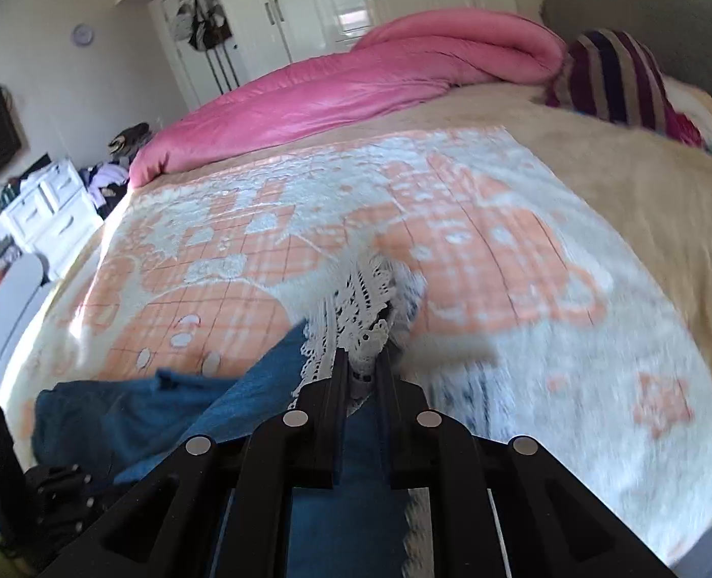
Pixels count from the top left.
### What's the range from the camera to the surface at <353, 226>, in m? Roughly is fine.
Looks like 0.38 m.

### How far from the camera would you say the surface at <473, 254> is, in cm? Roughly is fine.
Approximately 30 cm.

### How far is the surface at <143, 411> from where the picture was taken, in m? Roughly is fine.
Close to 0.24 m.

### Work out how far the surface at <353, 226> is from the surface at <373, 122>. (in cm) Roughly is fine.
It comes to 47 cm.

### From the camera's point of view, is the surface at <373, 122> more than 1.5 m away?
no

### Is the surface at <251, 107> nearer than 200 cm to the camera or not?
yes

